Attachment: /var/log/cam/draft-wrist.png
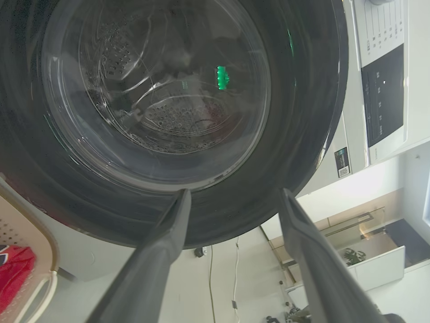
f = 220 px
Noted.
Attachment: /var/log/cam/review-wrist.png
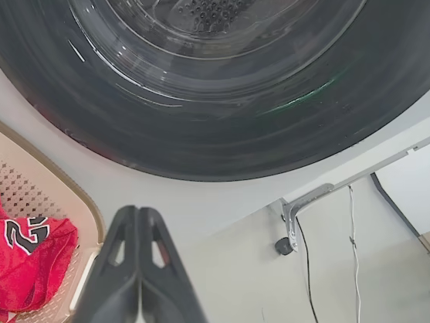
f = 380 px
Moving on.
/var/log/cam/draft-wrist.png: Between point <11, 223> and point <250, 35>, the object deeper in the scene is point <11, 223>.
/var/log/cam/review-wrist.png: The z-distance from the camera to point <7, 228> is 415 mm.
